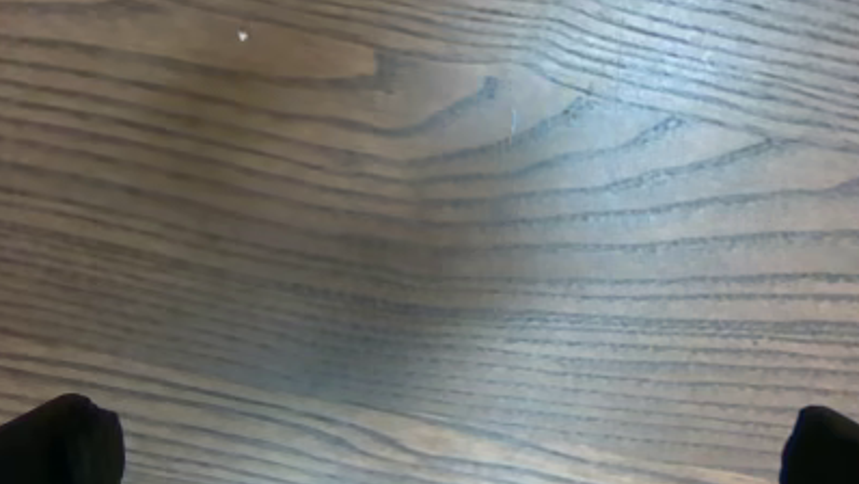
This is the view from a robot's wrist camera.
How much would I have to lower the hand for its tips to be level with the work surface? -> I'd estimate 0.145 m.
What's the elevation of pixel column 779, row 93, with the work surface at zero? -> Its height is 0.000 m.
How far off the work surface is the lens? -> It's 0.234 m up.
